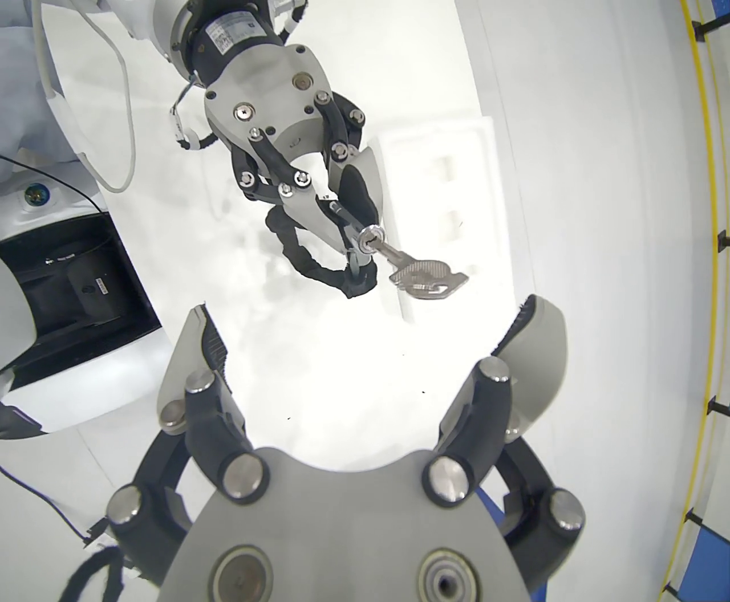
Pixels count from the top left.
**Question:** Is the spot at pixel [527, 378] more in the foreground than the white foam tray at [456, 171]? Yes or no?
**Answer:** yes

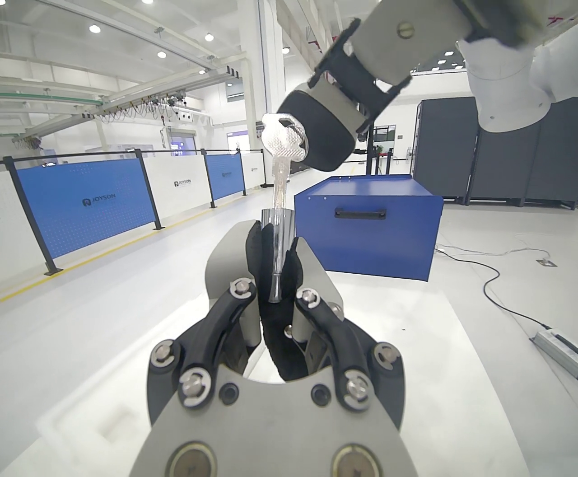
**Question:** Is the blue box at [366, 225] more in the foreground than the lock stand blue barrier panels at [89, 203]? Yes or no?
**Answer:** yes

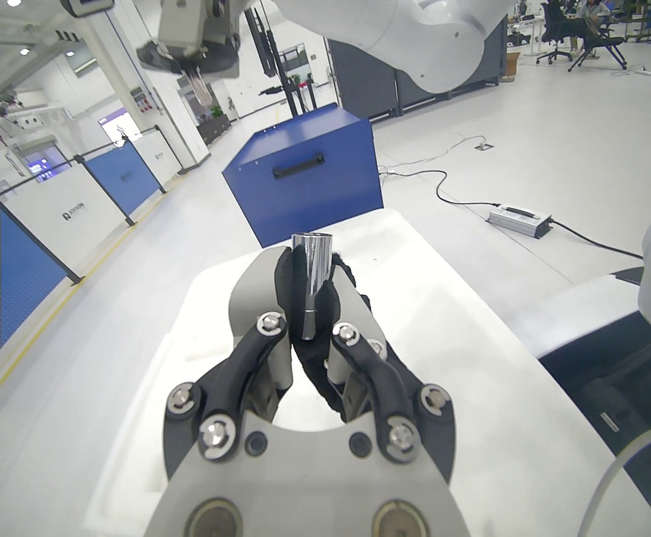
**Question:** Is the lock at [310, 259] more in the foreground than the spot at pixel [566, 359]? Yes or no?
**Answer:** yes

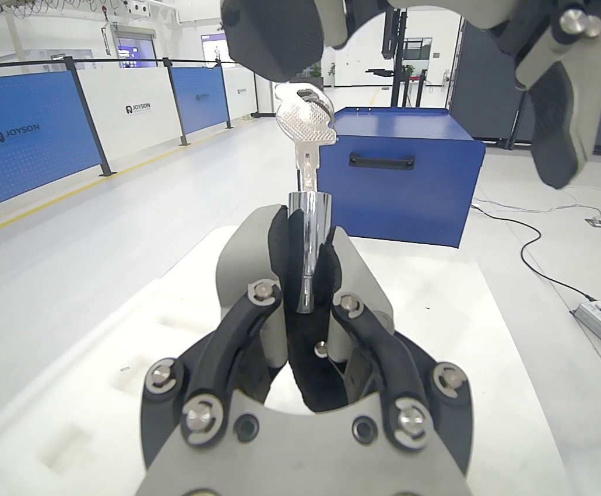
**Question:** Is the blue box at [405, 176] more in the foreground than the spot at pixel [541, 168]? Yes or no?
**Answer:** no

